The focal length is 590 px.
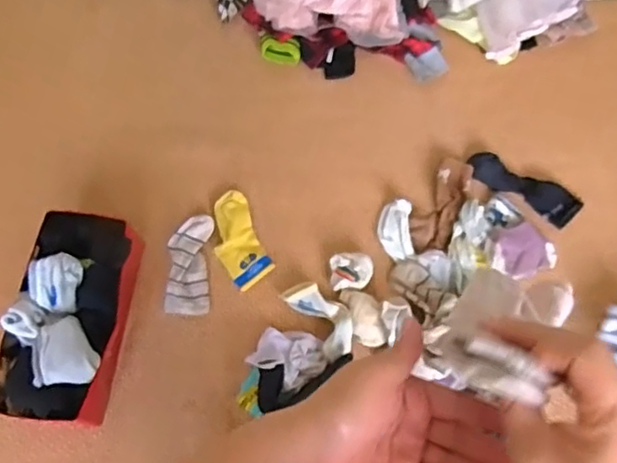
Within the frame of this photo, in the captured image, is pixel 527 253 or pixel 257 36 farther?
pixel 257 36

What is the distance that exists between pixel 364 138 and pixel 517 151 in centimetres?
25.1

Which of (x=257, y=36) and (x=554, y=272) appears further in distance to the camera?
(x=257, y=36)

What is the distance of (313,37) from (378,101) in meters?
0.16

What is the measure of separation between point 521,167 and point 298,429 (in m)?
0.73

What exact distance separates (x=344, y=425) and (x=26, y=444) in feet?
2.10

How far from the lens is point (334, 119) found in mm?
1006

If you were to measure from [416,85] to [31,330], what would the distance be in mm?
704

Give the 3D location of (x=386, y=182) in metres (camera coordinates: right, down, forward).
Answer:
(0.127, -0.081, 0.964)

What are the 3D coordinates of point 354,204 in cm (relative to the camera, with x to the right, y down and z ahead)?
(7.5, -4.5, 95.8)

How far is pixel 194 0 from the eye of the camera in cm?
105.3

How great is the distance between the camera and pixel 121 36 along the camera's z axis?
1.03 meters

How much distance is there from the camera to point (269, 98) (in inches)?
40.02

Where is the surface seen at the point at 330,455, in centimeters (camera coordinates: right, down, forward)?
(1.3, 13.4, 35.7)

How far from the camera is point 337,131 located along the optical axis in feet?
3.28

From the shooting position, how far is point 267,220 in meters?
0.94

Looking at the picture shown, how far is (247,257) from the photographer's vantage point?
35.62 inches

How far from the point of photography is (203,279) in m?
0.90

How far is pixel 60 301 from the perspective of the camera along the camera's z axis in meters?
0.79

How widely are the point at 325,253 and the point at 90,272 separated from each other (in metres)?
0.35
